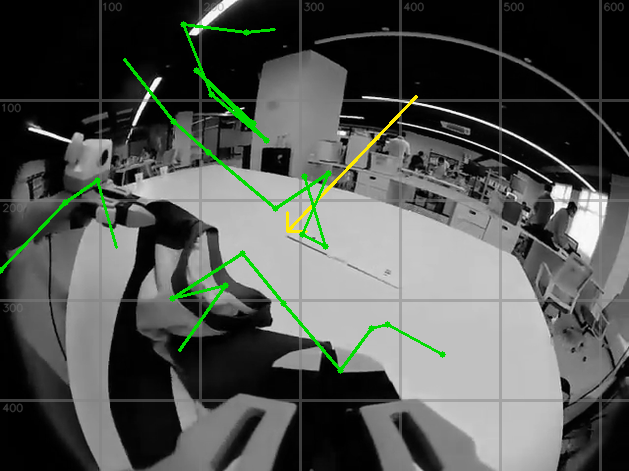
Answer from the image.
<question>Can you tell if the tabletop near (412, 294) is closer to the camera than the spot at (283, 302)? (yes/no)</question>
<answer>No</answer>
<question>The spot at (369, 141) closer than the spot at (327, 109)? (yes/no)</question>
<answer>Yes</answer>
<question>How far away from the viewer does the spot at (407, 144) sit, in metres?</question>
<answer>Approx. 3.67 m</answer>
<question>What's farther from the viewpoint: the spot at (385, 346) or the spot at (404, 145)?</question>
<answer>The spot at (404, 145)</answer>
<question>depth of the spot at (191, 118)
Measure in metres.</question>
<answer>Approx. 4.06 m</answer>
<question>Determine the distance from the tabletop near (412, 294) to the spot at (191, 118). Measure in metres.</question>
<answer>Approx. 6.72 m</answer>
